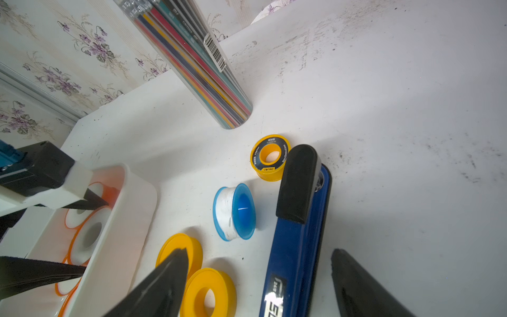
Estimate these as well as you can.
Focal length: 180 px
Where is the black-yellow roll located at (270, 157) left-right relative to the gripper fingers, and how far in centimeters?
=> right: 1.8
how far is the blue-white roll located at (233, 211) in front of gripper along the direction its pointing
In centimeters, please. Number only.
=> 6.7
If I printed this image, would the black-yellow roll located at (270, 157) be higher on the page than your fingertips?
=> yes
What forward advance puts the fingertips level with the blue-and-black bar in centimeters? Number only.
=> 3.7
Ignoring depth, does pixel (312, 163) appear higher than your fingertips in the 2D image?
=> yes
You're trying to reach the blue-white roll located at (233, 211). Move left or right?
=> left
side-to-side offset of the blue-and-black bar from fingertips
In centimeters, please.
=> right: 3.2
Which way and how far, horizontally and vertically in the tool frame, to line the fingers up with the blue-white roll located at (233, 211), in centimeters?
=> left: 2.2 and down: 3.0
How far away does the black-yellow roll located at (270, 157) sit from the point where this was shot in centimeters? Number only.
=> 22.6
